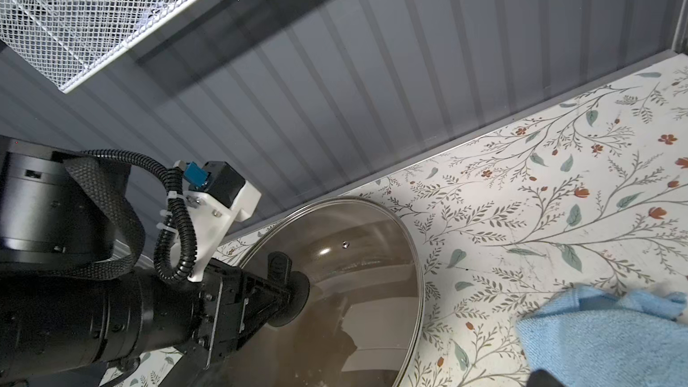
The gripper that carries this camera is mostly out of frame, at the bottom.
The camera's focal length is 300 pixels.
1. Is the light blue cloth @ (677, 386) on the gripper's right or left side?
Right.
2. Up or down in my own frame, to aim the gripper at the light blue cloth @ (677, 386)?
Down.
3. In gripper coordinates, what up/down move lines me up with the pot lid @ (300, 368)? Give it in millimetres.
Down by 263 millimetres.
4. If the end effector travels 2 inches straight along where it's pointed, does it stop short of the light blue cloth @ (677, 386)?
Yes.
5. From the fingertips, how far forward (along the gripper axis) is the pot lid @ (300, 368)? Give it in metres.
0.21 metres.
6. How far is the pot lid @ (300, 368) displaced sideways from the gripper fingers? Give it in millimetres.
Left by 110 millimetres.
